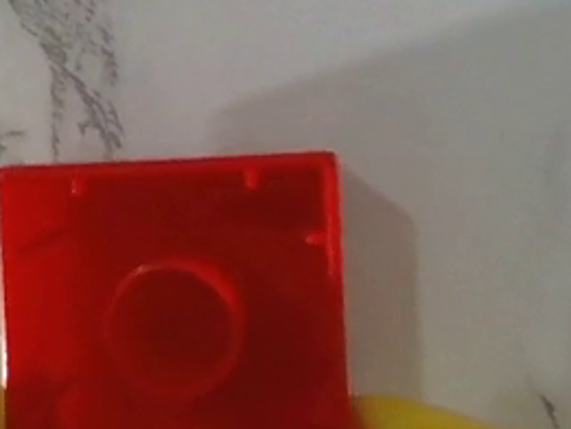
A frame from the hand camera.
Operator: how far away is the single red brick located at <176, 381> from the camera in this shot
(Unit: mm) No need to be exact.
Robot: 84 millimetres
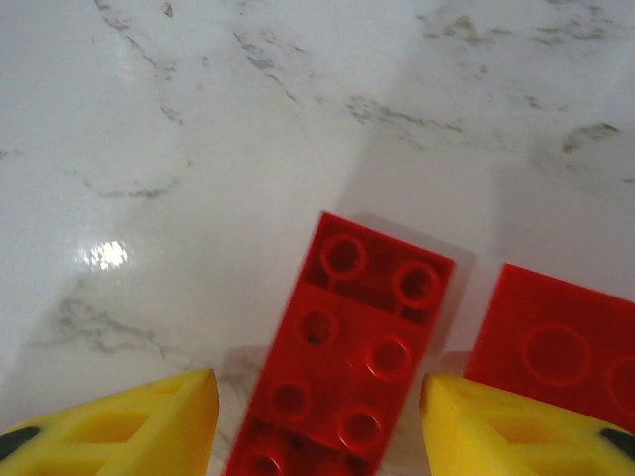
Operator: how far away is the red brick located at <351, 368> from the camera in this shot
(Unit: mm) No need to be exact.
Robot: 83 millimetres
